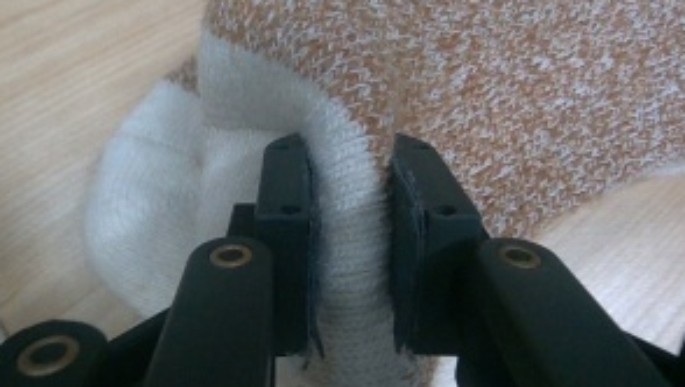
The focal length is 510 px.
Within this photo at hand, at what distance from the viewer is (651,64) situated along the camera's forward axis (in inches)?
5.45

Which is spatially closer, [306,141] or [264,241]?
[264,241]

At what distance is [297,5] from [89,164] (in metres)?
0.09

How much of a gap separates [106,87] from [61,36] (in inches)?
1.06

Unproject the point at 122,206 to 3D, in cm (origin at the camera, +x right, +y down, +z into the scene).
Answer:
(-6.6, 0.4, 14.7)

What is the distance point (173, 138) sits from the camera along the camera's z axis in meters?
0.16

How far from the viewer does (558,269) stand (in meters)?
0.07

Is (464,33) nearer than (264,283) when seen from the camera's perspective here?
No

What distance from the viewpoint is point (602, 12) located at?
0.14 m

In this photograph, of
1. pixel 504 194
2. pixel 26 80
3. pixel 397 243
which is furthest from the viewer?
pixel 26 80

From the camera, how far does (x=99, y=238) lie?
0.482 ft

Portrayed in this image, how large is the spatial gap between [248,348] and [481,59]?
0.303 feet

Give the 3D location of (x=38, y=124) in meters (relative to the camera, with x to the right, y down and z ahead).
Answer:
(-0.101, -0.023, 0.159)

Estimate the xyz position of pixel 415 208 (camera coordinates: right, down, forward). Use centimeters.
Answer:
(1.1, 0.2, 8.1)

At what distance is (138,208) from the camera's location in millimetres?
146

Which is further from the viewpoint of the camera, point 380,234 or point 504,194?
point 504,194

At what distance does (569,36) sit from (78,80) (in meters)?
0.15

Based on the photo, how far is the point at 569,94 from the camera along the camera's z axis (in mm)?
129

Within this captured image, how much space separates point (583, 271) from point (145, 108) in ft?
0.49

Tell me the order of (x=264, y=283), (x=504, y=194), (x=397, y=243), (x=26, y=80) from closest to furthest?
1. (x=264, y=283)
2. (x=397, y=243)
3. (x=504, y=194)
4. (x=26, y=80)

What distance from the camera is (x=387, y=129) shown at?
0.328 feet

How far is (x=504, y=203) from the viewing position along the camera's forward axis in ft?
0.39

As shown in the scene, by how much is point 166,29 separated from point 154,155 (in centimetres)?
5.1
